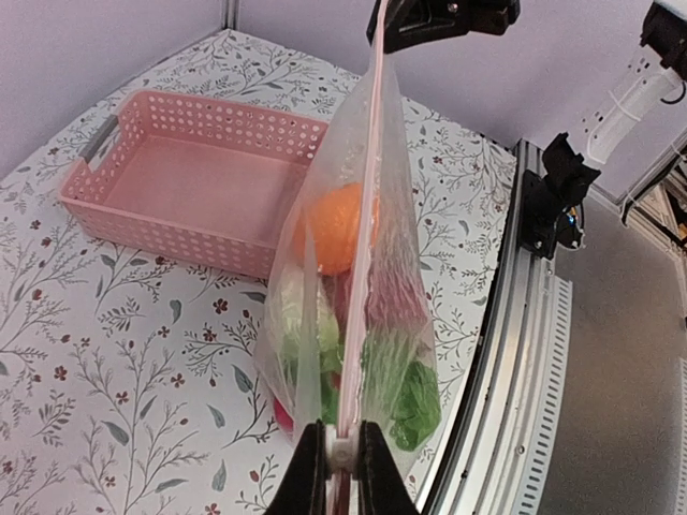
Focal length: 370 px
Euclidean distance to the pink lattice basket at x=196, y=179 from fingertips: 43.8 centimeters
